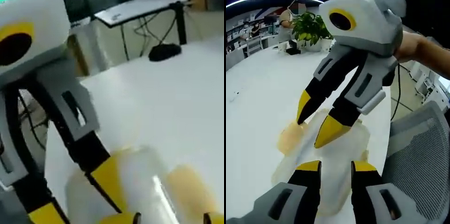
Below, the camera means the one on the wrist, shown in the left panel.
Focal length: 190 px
1. Work out how far the point at (115,10) is from the camera's viewpoint. Report lengths in millimeters.
around 652 mm
2. Do you think the point at (167,121) or the point at (80,137) is closer to the camera?
the point at (80,137)
3. Is the camera more than 800 mm away from the point at (67,153)? True or false?
false
4. For this image, determine the depth of the point at (128,157). Report lengths in millimeters.
around 279 mm
5. closest to cam between the point at (103,209) and the point at (222,113)?
the point at (103,209)
6. Measure the straight-line distance from the point at (67,153) to the point at (115,10). Report lengths in millimeters.
around 565 mm
